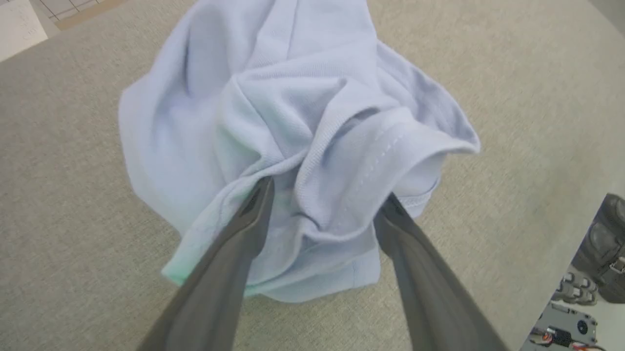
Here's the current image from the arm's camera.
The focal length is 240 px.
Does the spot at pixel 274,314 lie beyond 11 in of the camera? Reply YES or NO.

NO

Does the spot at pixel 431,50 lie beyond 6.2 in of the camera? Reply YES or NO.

YES

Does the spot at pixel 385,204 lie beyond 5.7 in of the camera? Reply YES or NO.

NO

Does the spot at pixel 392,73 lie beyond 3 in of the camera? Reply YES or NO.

YES

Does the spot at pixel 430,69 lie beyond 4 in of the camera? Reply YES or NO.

YES

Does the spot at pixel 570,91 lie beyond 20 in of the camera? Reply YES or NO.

NO

